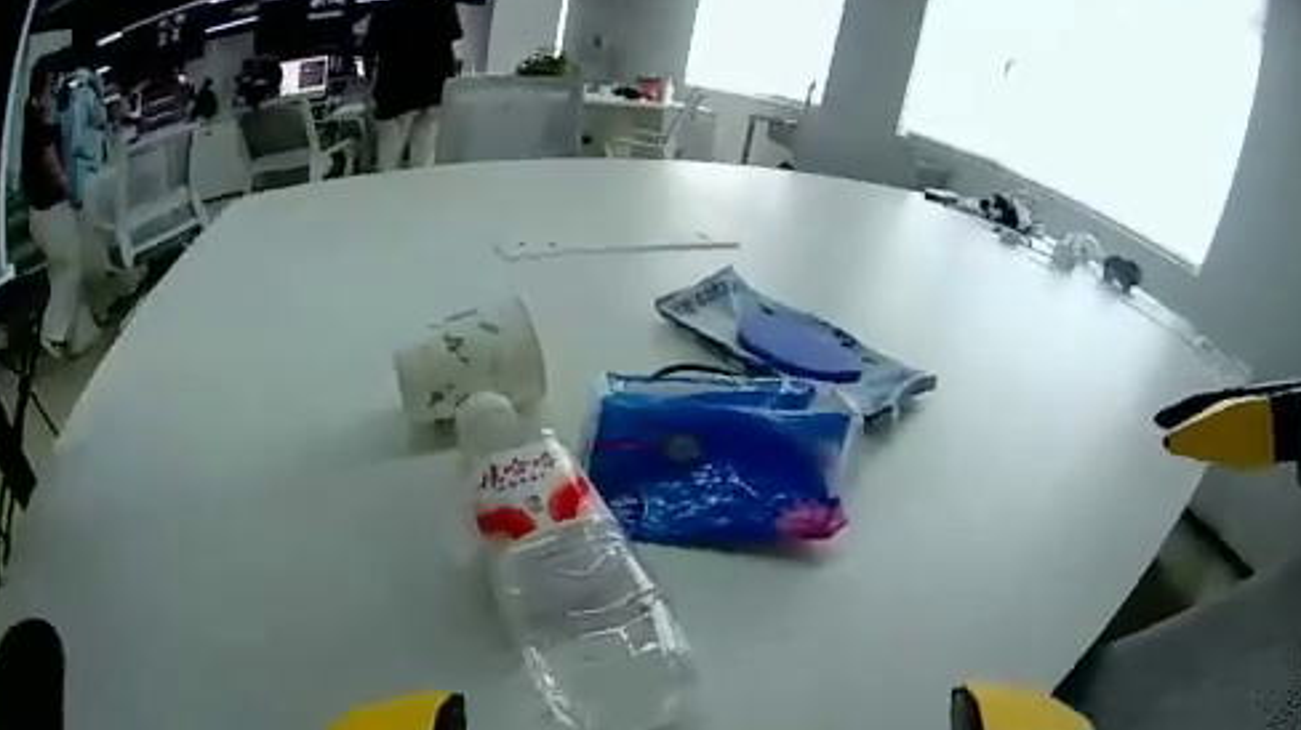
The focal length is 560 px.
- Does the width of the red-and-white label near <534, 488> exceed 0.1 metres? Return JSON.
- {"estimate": false}
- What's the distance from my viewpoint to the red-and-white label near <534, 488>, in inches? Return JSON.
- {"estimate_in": 8.0}
